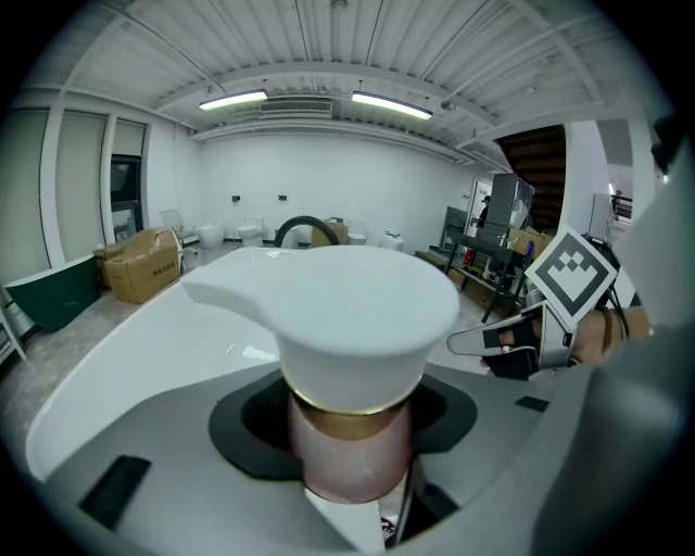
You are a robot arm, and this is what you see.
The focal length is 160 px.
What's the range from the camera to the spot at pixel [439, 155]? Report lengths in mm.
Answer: 2837 mm
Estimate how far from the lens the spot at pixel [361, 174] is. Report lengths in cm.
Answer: 313.8 cm
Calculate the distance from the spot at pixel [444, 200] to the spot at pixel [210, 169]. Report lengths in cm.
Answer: 571.4 cm
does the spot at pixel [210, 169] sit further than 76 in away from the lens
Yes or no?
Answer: yes
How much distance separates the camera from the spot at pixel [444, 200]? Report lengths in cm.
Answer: 335.2 cm
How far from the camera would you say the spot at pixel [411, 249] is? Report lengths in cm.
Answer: 383.2 cm
